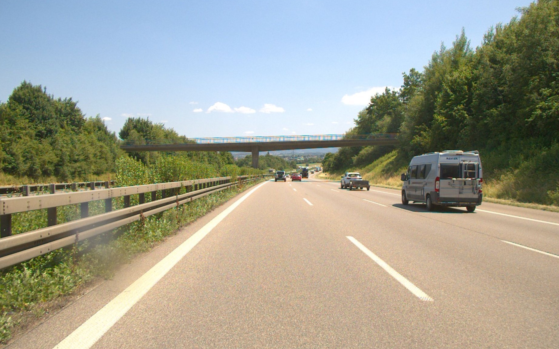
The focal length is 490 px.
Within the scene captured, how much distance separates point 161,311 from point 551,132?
39406 millimetres

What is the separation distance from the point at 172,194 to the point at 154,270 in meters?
9.50

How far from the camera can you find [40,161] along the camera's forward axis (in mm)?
52439

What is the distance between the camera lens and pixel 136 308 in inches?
210

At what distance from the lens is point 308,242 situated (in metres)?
10.5

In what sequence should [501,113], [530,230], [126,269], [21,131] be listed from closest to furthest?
[126,269], [530,230], [501,113], [21,131]

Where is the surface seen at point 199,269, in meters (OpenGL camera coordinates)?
(-1.24, -1.39, -7.57)

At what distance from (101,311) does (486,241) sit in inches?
350

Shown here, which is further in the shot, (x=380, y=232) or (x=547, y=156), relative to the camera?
(x=547, y=156)

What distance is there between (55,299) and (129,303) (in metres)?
0.86

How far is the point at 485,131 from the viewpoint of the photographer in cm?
4932

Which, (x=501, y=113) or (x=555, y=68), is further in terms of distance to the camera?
(x=501, y=113)

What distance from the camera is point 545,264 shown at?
8.41m

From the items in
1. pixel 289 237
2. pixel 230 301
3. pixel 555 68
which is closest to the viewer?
pixel 230 301

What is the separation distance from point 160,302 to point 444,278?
4.05 meters

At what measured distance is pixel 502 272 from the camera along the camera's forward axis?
7.66m

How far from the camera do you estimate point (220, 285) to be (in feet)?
21.2

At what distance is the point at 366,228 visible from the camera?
527 inches

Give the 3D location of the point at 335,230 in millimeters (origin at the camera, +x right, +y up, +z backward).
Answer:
(1457, -1394, -12797)

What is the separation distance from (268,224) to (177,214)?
2.57 meters

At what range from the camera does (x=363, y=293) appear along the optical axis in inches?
242

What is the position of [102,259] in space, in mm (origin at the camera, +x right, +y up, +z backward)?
(-2645, -1201, -7302)

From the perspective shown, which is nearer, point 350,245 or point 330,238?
point 350,245
